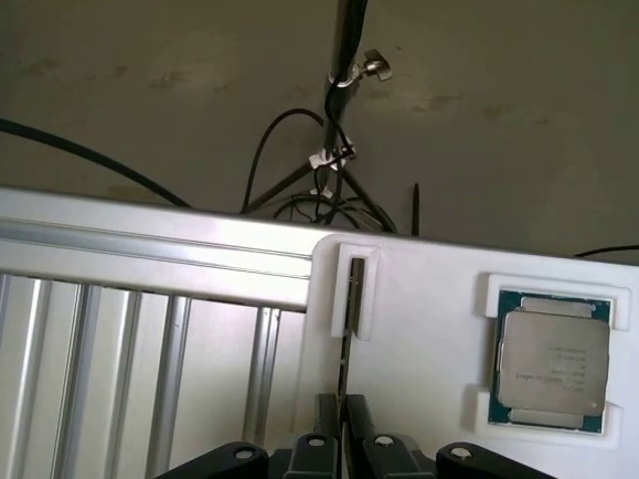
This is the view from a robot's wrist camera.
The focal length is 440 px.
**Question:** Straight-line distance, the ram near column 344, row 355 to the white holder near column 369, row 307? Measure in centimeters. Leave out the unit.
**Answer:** 2.3

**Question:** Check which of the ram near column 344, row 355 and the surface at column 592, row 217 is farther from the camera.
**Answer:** surface at column 592, row 217

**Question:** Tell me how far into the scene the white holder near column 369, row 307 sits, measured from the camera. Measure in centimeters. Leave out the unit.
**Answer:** 18.0

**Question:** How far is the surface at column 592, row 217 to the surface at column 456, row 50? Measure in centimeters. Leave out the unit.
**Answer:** 53.9

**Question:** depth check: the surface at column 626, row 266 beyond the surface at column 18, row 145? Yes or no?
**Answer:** No

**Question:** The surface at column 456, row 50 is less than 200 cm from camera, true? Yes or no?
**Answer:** Yes

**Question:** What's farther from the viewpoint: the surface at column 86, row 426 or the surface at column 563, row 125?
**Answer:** surface at column 563, row 125

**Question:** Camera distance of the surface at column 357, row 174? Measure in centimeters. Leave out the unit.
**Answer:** 106.7

